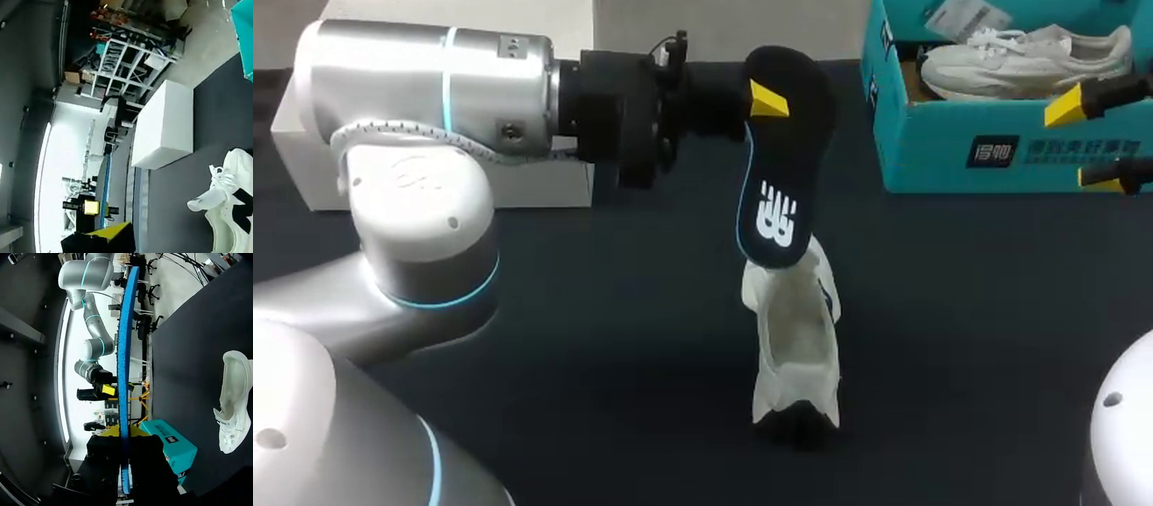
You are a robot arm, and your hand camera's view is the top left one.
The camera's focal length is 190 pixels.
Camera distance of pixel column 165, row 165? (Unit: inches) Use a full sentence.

Pixel column 165, row 165 sits 35 inches from the camera.

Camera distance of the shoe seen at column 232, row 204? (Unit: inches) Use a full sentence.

The shoe seen at column 232, row 204 sits 12 inches from the camera.

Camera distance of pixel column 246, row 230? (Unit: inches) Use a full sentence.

Pixel column 246, row 230 sits 11 inches from the camera.

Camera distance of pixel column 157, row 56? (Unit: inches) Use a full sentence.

Pixel column 157, row 56 sits 134 inches from the camera.

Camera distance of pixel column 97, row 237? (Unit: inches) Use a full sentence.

Pixel column 97, row 237 sits 3 inches from the camera.

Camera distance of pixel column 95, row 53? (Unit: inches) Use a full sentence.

Pixel column 95, row 53 sits 142 inches from the camera.

